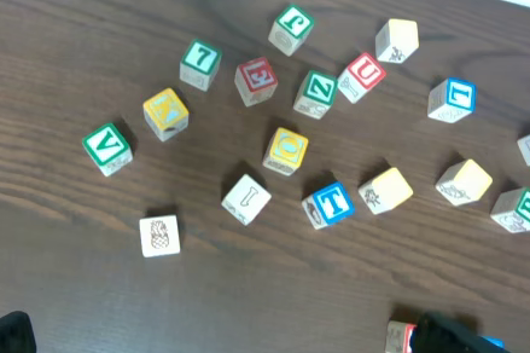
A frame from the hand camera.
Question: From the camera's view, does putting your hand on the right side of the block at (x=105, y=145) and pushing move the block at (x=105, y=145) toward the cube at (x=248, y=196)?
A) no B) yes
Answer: A

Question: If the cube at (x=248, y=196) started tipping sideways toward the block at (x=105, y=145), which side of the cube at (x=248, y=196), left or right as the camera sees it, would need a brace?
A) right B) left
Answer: B

